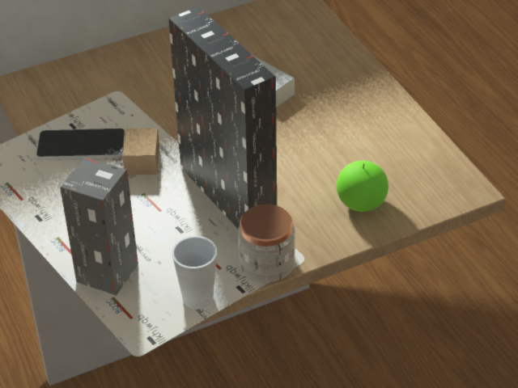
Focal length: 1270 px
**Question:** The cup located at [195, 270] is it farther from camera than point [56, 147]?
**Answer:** no

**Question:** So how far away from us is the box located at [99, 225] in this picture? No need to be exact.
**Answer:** about 6 feet

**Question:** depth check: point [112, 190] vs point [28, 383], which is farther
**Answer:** point [28, 383]

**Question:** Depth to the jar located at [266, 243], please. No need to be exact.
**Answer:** about 6 feet

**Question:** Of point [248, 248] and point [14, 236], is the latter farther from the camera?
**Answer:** yes

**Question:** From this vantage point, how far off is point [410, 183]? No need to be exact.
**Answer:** about 7 feet

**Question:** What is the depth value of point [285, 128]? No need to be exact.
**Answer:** about 7 feet

